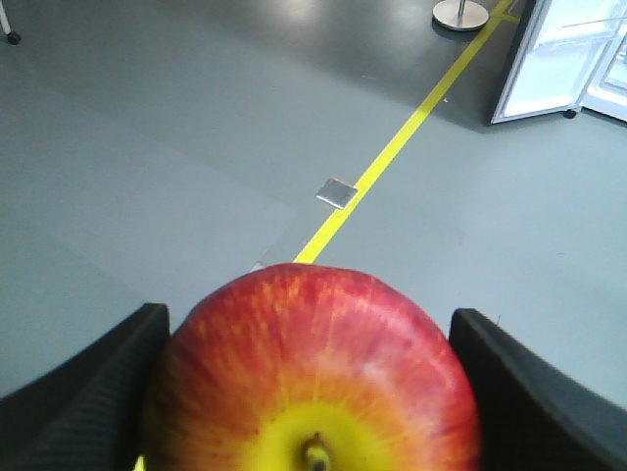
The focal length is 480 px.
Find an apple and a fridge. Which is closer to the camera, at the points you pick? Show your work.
Apple: at (304, 367), depth ≈ 9.4 cm
Fridge: at (566, 59), depth ≈ 172.3 cm
Depths: 9.4 < 172.3
Answer: apple
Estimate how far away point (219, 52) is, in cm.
230.9
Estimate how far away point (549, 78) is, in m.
1.776
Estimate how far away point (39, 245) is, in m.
1.604
